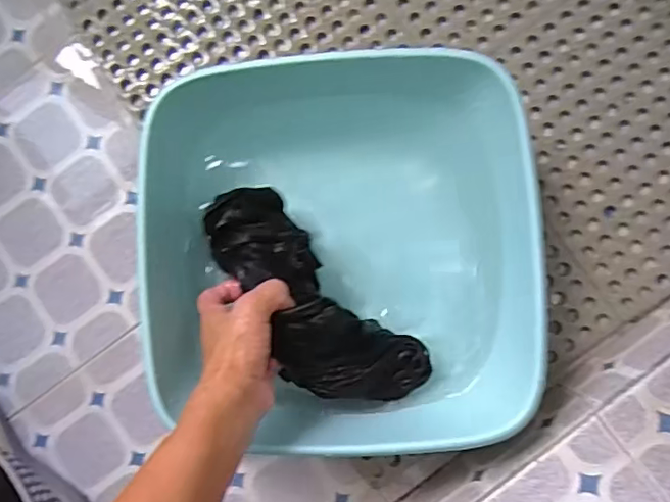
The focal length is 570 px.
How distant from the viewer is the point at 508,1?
1.921 feet

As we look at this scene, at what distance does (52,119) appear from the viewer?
0.616 m

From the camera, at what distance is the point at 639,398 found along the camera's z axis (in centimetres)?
45.2

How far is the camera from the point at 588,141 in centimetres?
57.2

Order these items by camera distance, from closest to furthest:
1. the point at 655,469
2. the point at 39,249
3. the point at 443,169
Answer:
the point at 655,469
the point at 443,169
the point at 39,249

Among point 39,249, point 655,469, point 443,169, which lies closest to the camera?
point 655,469

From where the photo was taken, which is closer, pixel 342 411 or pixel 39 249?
pixel 342 411

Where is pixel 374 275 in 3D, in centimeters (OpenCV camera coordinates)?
(3.8, 2.4, 55.3)

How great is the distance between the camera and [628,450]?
451mm

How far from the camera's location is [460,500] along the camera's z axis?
482 millimetres

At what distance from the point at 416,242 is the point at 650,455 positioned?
0.256m

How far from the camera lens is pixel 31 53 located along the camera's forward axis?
627 mm

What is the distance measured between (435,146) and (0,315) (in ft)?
1.615

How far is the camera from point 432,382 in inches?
20.30

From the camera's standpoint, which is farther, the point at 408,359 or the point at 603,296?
the point at 603,296

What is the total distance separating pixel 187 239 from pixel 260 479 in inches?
9.93

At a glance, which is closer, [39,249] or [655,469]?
[655,469]

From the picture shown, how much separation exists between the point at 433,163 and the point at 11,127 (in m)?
0.464

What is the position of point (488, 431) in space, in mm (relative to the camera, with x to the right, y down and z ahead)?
(119, 139, 447)

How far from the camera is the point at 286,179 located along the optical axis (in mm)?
556

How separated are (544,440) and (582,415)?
0.119 feet

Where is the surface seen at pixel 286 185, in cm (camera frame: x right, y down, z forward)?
(-4.8, -6.5, 55.8)

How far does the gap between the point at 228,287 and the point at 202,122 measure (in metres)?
0.151
